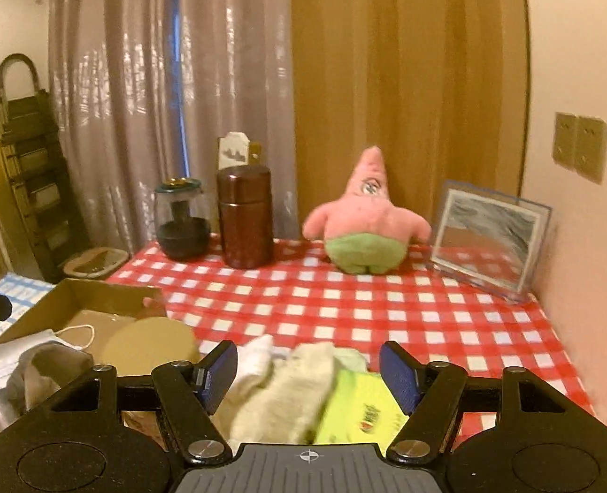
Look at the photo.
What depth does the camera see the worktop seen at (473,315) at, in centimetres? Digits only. 51
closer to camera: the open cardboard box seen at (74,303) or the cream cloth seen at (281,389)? cream cloth
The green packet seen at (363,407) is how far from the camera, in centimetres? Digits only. 27
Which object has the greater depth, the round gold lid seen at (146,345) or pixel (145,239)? pixel (145,239)
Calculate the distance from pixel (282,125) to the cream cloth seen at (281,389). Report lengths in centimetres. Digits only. 146
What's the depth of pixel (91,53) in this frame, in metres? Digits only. 1.57
